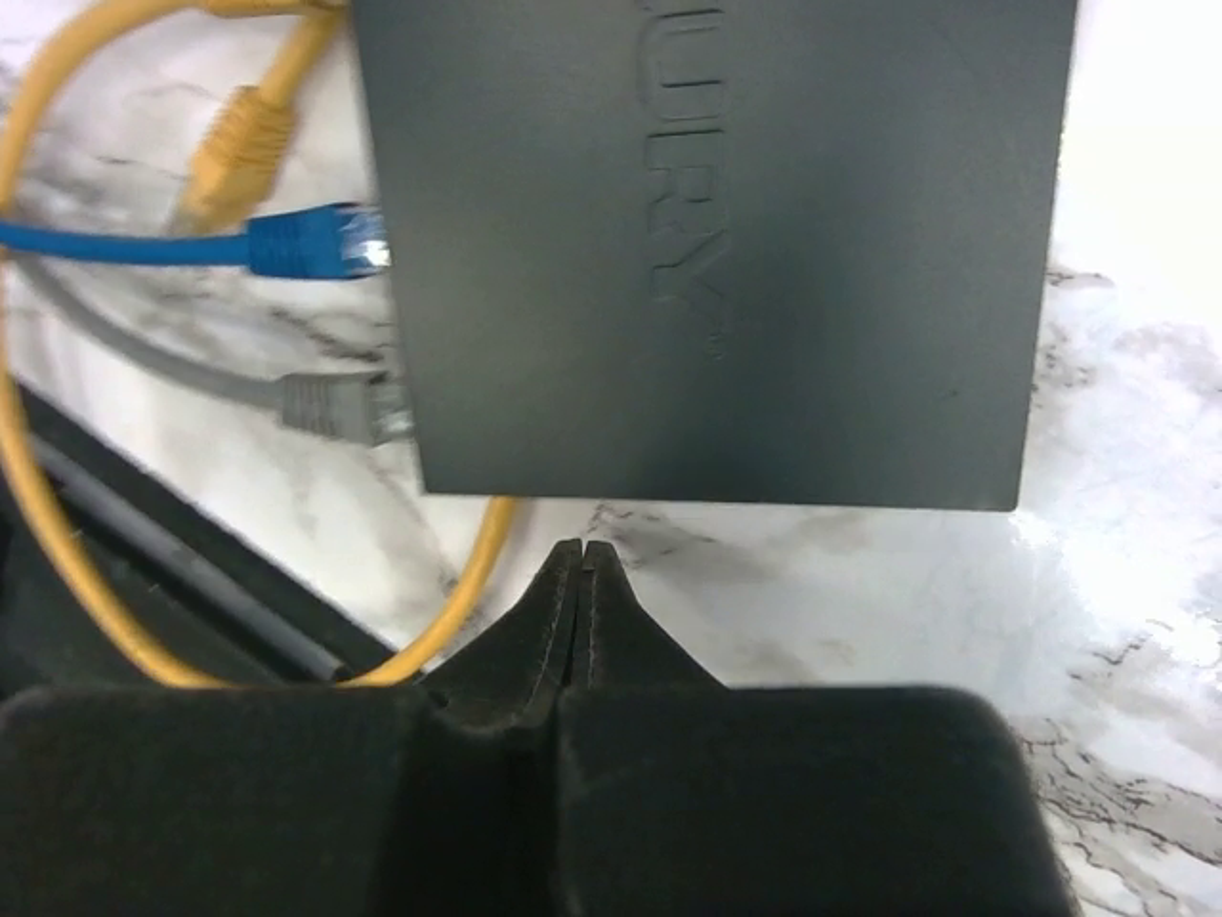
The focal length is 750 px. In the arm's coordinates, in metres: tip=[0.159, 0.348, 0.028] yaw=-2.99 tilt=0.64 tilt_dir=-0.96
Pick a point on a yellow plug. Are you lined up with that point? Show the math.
Yellow plug: at (239, 144)
Spot straight below the gripper: (613, 528)
Error right in the image ≈ -0.072 m
Error up in the image ≈ 0.081 m
Image right, in the arm's axes = (cos(yaw), sin(yaw)) = (cos(-2.99), sin(-2.99)) = (-0.989, -0.151)
Image up, in the arm's axes = (-sin(yaw), cos(yaw)) = (0.151, -0.989)
Move = error right × image right + error up × image up = -0.072 × (-0.989, -0.151) + 0.081 × (0.151, -0.989) = (0.083, -0.069) m
Goal = tip + move = (0.159, 0.348) + (0.083, -0.069) = (0.242, 0.279) m
Length of the move = √(0.083² + (-0.069)²) = 0.108 m
Lined up (within 0.02 m)? 0.108 ≥ 0.02, so no
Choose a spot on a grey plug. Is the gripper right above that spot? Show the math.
Grey plug: at (346, 405)
Spot straight below the gripper: (613, 528)
Error right in the image ≈ -0.044 m
Error up in the image ≈ 0.031 m
Image right, in the arm's axes = (cos(yaw), sin(yaw)) = (cos(-2.99), sin(-2.99)) = (-0.989, -0.151)
Image up, in the arm's axes = (-sin(yaw), cos(yaw)) = (0.151, -0.989)
Move = error right × image right + error up × image up = -0.044 × (-0.989, -0.151) + 0.031 × (0.151, -0.989) = (0.048, -0.024) m
Goal = tip + move = (0.159, 0.348) + (0.048, -0.024) = (0.207, 0.324) m
Length of the move = √(0.048² + (-0.024)²) = 0.054 m
Lined up (within 0.02 m)? 0.054 ≥ 0.02, so no
